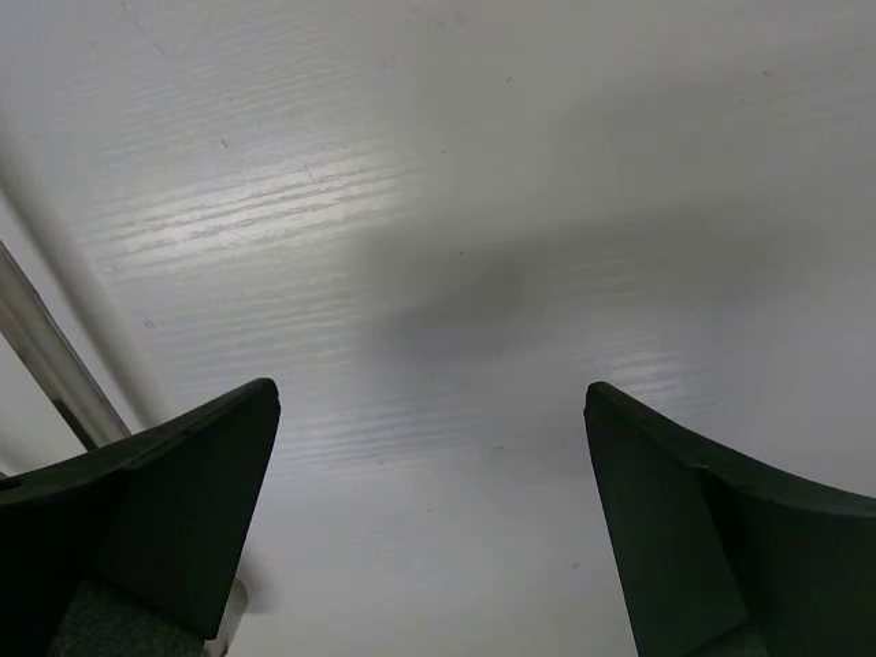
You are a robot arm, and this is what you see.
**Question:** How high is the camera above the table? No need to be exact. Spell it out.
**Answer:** One hundred eighty-eight millimetres.

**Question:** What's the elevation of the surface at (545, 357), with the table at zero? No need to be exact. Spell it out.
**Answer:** Zero millimetres.

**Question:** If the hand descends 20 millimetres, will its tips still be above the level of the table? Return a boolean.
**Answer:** True.

